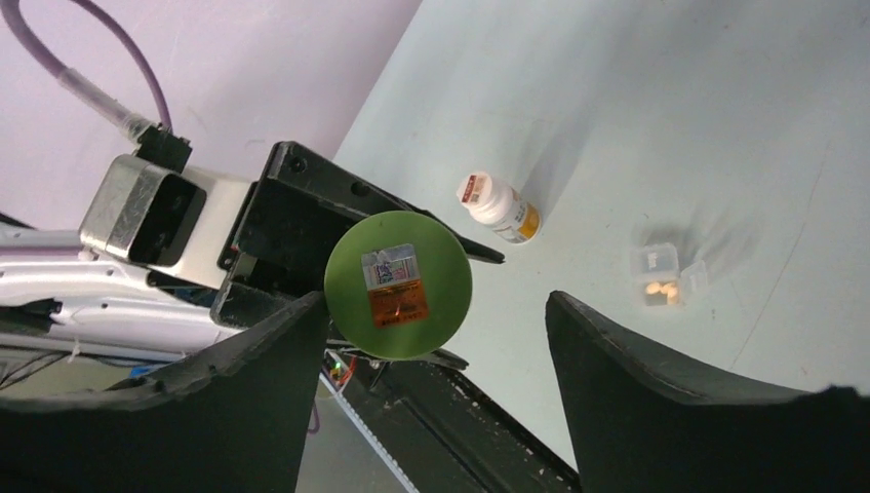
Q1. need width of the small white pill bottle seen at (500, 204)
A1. 46 mm

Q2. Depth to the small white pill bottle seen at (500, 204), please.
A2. 438 mm

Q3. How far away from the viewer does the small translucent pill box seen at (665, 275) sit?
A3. 402 mm

